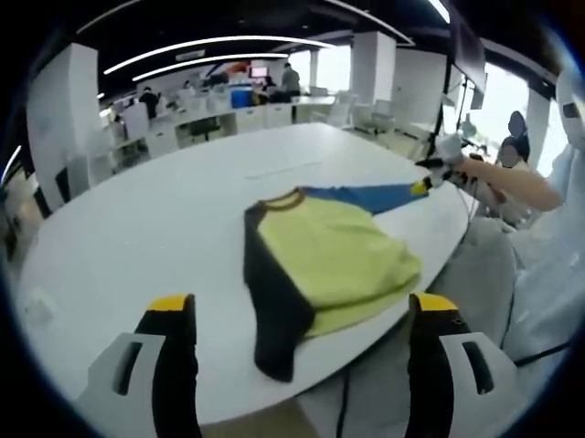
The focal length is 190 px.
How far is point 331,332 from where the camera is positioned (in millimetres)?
257

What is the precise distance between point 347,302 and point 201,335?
0.248 metres

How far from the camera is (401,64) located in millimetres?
3294

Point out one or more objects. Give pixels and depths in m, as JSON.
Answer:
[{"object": "blue sleeve", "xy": [366, 195], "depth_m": 0.554}, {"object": "black sleeve", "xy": [270, 315], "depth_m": 0.270}, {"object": "white oval table", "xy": [137, 228], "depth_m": 0.416}]

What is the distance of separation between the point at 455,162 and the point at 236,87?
6.392 meters

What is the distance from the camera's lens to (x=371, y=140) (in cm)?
343.7

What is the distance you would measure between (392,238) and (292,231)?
0.225 metres

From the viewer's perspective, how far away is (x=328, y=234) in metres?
0.426

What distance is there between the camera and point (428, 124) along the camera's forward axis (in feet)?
7.223

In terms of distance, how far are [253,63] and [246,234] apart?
7137 millimetres

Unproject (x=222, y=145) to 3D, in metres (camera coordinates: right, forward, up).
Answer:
(-0.410, 0.917, 0.358)

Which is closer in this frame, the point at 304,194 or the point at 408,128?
the point at 304,194

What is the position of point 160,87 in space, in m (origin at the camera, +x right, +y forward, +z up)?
(-4.292, 3.774, 3.880)

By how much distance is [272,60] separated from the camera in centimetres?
532.2

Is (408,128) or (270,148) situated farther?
(408,128)

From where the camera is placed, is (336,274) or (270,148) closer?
(336,274)

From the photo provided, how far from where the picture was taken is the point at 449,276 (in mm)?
319

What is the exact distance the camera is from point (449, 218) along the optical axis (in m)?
0.480
